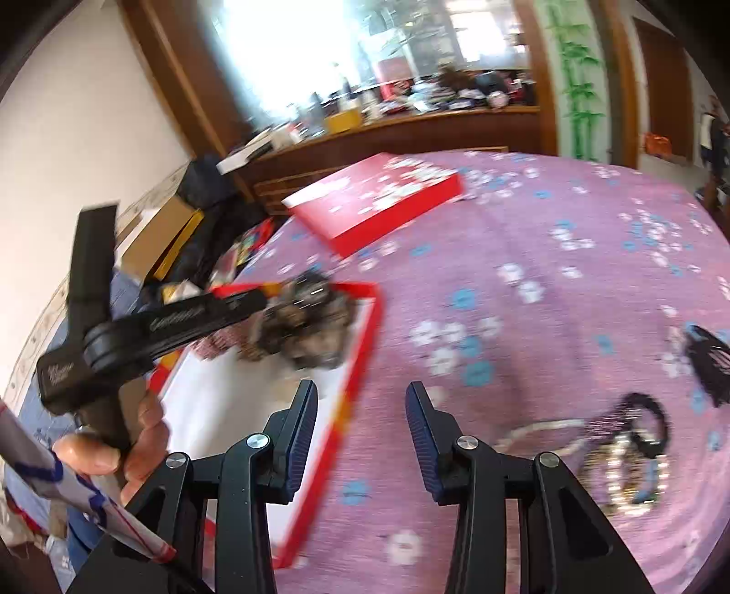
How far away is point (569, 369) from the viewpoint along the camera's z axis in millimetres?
175

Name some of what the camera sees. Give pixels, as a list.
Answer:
- hair tie (309, 324)

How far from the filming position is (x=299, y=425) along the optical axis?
8.9 cm

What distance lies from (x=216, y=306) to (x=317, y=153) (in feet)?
2.639

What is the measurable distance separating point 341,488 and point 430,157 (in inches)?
23.04

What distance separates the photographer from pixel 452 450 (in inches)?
2.91

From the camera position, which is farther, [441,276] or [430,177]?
[430,177]

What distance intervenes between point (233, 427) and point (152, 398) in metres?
0.119

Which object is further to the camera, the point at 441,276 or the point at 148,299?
the point at 148,299

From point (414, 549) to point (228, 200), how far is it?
52.90 inches

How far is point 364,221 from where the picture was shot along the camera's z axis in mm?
351

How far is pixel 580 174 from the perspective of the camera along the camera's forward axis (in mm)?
344

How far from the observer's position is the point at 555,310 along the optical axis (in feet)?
0.700

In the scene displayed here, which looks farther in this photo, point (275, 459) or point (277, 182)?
point (277, 182)

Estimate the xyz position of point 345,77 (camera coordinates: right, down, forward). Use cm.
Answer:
(-5.0, -79.1, 68.3)

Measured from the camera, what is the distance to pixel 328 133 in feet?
2.280

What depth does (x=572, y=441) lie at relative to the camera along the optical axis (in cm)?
14.0

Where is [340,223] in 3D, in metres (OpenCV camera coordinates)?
(-0.027, -0.123, 0.362)
